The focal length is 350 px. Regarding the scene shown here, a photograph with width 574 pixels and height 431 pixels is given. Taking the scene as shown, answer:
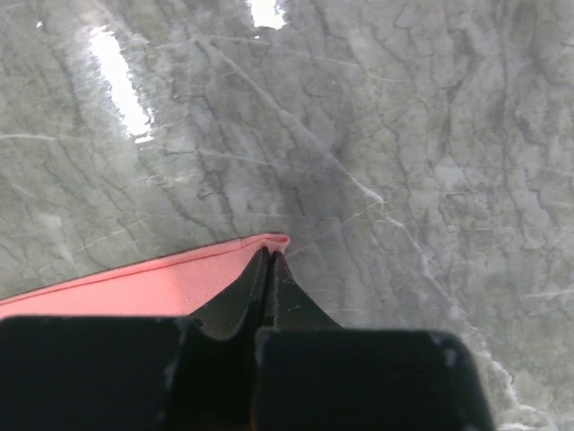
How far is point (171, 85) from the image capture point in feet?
0.411

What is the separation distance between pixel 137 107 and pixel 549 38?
15.0 cm

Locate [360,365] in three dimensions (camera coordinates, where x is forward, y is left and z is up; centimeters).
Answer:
(3.1, -0.7, -1.3)

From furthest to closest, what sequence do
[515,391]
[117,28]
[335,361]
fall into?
[515,391], [117,28], [335,361]

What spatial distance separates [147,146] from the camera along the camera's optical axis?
0.133 m

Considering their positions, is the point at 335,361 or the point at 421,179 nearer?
the point at 335,361

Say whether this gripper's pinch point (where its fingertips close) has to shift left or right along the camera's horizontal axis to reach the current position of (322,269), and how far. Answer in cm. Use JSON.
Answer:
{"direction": "right", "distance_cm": 2.2}

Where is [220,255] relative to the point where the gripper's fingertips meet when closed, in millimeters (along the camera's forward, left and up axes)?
(3, 22, 1)

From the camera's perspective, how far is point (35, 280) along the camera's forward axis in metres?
0.154

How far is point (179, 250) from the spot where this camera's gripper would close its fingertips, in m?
0.040

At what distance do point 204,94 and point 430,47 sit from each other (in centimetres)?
8.2

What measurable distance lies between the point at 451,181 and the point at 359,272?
0.055 metres

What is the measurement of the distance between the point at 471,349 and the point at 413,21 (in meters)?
0.157

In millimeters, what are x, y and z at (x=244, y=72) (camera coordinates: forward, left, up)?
(124, 15, 52)

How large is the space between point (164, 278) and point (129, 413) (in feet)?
0.438

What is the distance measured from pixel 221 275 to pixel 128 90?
8.3cm

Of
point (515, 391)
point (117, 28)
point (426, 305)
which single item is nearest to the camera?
point (117, 28)

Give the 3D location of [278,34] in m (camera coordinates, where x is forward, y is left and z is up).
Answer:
(0.120, 0.002, 0.063)

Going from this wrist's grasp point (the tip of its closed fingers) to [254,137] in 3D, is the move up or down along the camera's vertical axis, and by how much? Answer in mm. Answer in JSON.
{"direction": "up", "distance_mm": 48}

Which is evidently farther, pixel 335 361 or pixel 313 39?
pixel 313 39

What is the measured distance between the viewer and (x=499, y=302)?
0.554 ft

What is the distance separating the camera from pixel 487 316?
17.2cm

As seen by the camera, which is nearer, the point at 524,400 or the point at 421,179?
the point at 421,179

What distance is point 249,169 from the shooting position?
138 millimetres

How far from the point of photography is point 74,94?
125mm

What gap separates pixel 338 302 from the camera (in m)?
0.165

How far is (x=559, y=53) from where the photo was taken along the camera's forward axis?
12.6 cm
